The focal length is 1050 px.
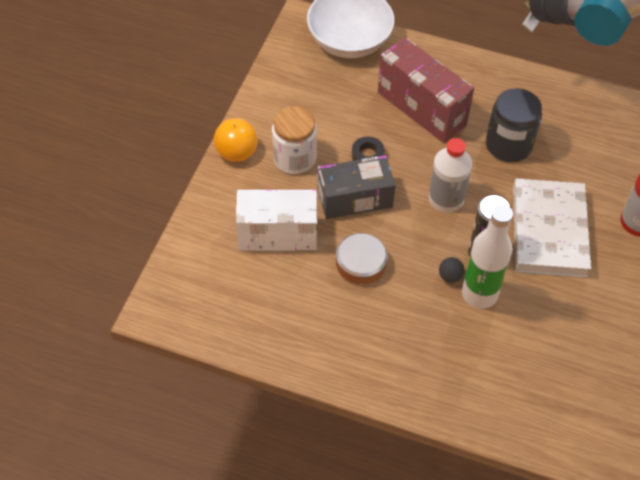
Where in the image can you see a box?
(356, 187)

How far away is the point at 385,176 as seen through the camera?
1.773 m

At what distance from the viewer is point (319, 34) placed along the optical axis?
201.9 cm

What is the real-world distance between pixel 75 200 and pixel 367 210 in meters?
1.028

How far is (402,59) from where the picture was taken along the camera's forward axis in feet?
6.134

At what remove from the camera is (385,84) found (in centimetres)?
192.5

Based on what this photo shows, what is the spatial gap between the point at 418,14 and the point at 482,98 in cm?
104.7

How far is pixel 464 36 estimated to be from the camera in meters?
2.894

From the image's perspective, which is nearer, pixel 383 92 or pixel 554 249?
pixel 554 249

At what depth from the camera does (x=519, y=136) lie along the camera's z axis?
71.20 inches

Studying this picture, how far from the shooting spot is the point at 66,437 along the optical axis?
223.4 cm

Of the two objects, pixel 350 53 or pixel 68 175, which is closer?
pixel 350 53

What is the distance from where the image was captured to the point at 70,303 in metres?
2.414

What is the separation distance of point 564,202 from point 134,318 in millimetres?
752

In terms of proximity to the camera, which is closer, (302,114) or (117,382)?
(302,114)

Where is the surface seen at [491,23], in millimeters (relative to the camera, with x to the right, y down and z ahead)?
(479, -605, 2922)

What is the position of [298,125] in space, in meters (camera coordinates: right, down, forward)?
(-0.037, -0.195, 1.783)

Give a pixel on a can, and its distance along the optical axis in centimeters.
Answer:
(361,258), 172.0 centimeters

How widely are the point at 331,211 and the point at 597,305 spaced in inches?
18.42
